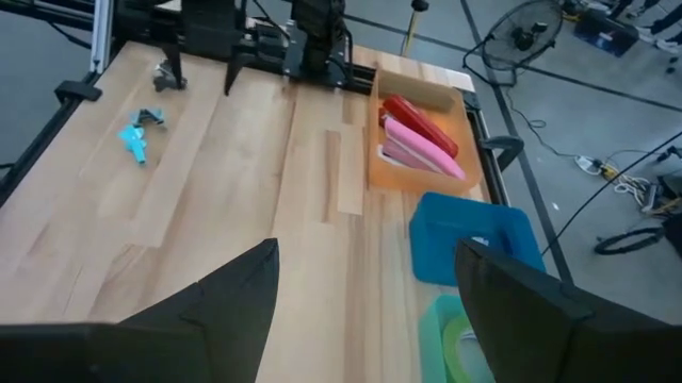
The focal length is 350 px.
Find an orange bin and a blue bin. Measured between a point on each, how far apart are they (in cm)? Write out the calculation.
Orange bin: at (437, 100), depth: about 73.3 cm
Blue bin: at (451, 218), depth: about 57.0 cm
Offset in the image plane: about 24.1 cm
Depth offset = 73.3 - 57.0 = 16.3 cm
Straight-line distance = sqrt(offset in the image plane^2 + depth offset^2) = sqrt(24.1^2 + 16.3^2) = 29.1 cm
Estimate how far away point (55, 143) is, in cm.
49.7
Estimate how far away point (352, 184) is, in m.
0.588
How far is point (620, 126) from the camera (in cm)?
272.7
